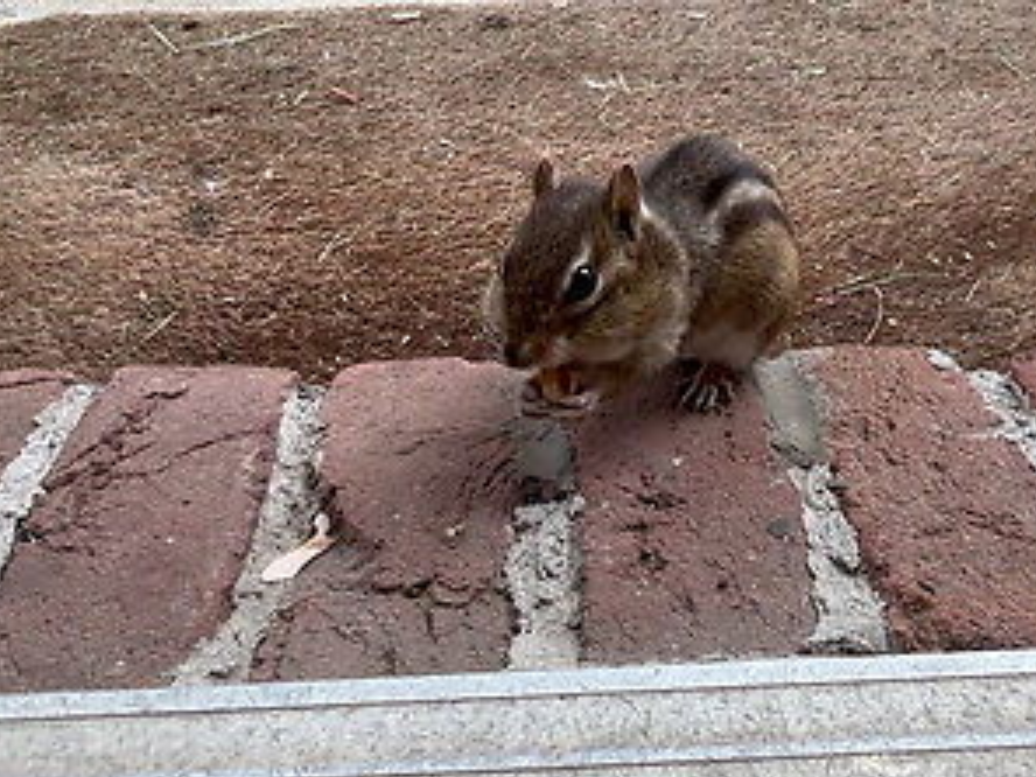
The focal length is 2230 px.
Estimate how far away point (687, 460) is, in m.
0.59
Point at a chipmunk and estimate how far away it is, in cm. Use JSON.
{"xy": [645, 278], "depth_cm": 66.2}
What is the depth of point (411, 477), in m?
0.58
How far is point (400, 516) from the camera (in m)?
0.56
